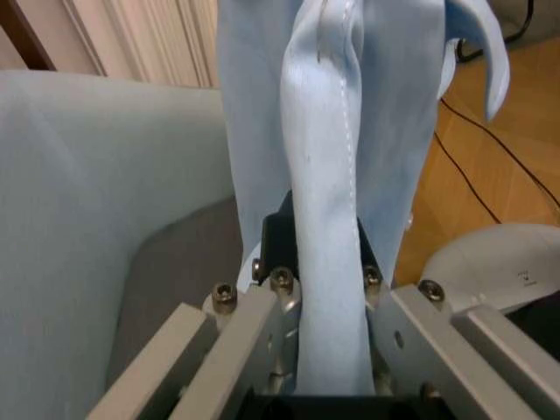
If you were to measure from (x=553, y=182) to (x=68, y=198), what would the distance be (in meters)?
1.50

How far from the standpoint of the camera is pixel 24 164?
0.48 m

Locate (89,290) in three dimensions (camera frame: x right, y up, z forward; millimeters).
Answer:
(-375, -122, 562)

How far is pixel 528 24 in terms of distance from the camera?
58.46 inches

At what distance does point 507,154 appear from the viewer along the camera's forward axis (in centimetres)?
113.0

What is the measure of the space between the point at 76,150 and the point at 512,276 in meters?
0.97

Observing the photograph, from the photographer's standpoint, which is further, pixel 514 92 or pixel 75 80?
pixel 514 92

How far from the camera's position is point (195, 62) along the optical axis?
1012 mm

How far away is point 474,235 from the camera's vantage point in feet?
2.41

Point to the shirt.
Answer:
(325, 166)

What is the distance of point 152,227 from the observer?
719 mm

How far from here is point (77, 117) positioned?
554 millimetres

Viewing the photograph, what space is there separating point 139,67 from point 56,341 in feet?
2.43

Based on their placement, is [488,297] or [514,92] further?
[514,92]

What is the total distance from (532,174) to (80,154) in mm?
1447

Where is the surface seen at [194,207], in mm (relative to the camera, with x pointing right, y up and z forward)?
(-208, 3, 713)

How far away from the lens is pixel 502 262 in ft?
2.18
